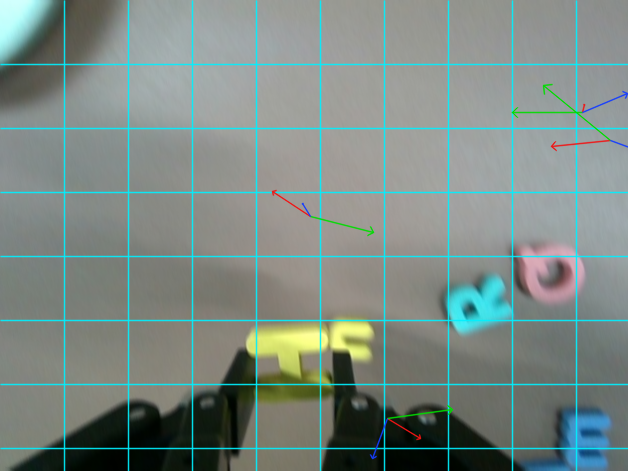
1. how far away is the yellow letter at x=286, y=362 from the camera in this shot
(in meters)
0.153
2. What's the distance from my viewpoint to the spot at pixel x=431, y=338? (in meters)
0.234
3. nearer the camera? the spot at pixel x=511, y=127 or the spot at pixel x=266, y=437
spot at pixel x=511, y=127
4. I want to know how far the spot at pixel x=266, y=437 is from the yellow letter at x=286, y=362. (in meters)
0.136
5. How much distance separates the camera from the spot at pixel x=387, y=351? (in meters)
0.238
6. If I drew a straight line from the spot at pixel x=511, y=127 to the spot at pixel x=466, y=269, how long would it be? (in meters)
0.083
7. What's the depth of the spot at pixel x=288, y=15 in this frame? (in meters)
0.208
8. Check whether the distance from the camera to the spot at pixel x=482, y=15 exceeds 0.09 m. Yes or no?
Yes
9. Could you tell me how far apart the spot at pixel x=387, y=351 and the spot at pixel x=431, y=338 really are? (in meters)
0.028
